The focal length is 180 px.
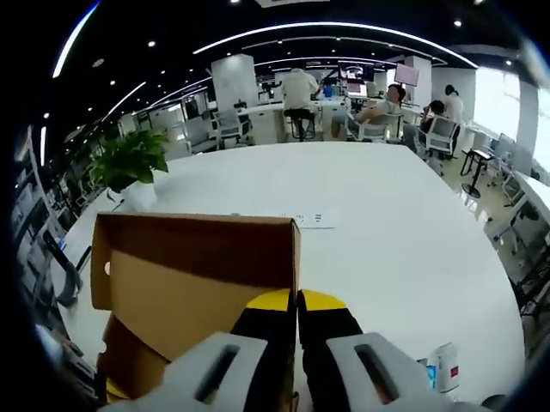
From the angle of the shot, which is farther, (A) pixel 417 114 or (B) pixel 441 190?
(A) pixel 417 114

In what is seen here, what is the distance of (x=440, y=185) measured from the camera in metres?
0.466

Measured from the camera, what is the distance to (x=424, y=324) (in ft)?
0.597

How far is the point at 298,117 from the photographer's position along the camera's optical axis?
2261 mm

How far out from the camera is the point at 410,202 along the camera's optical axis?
421 millimetres

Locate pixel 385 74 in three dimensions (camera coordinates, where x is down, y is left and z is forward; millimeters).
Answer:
(-2304, -1633, 2107)

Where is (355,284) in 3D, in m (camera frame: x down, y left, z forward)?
(0.126, -0.111, 0.272)

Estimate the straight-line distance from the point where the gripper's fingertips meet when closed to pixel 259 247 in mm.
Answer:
44

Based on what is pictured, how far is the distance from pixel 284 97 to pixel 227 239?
2.507m

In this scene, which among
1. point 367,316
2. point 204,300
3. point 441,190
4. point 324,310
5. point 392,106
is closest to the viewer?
point 324,310

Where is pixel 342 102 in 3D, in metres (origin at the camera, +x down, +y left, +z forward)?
(-1.721, -0.854, 2.460)

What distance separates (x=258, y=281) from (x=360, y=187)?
0.454 m

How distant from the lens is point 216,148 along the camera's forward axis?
282.0 centimetres

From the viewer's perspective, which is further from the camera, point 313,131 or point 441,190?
point 313,131

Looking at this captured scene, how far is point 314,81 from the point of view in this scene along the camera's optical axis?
1947mm

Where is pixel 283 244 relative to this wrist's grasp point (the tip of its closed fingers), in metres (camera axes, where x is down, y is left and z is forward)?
(-0.029, 0.016, 0.007)

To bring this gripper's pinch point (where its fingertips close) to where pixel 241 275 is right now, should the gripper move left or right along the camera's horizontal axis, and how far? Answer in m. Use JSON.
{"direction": "left", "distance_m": 0.048}

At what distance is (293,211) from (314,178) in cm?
17.6

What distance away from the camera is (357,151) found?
2.387ft

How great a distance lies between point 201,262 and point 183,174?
793mm

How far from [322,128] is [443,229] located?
2.576m

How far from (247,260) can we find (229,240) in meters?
0.023

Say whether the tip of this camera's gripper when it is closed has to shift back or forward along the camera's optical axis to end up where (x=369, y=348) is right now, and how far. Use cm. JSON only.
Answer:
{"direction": "back", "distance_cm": 7.9}

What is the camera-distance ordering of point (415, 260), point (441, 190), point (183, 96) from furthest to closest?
point (183, 96), point (441, 190), point (415, 260)

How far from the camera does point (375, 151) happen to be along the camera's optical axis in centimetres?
72.1

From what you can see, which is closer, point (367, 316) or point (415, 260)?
point (367, 316)

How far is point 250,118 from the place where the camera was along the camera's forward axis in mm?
2697
